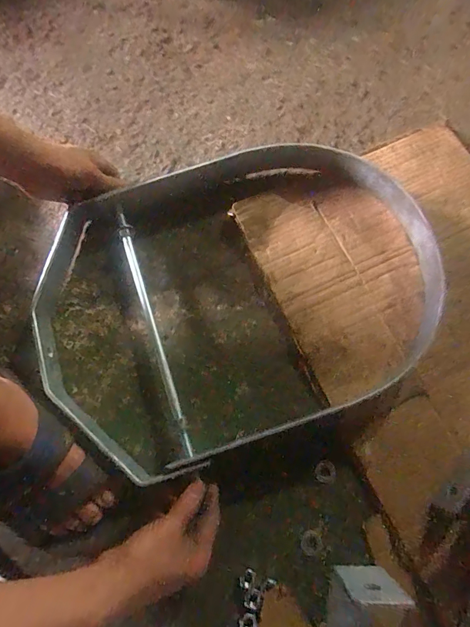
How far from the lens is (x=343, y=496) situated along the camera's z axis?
0.43 meters

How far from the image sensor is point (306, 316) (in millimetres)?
487

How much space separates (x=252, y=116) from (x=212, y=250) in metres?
0.25

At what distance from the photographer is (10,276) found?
0.52 meters

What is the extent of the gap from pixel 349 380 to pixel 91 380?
0.34 meters

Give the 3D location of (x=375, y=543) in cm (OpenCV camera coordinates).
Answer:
(16.0, 26.0, 41.0)

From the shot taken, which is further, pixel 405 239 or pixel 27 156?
pixel 405 239

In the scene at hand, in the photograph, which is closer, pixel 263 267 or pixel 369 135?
pixel 263 267

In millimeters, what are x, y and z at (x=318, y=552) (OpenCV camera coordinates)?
(95, 273, 413)

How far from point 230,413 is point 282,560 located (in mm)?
174

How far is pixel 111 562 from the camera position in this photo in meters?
0.34

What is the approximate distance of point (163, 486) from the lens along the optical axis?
421 millimetres

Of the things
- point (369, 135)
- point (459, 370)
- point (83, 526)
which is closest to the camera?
point (83, 526)

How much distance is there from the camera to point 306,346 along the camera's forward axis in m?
0.48

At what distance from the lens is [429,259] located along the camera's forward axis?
1.603 ft

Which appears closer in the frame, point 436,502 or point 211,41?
point 436,502

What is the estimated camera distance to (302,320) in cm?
48.7

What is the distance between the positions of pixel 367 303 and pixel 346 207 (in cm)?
14.5

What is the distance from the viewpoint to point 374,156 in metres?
0.57

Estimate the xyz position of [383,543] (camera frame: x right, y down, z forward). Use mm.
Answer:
(169, 261, 409)

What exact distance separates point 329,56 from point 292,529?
0.74 meters

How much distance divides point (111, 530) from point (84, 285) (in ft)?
1.02

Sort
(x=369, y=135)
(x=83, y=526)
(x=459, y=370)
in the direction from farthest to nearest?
(x=369, y=135)
(x=459, y=370)
(x=83, y=526)
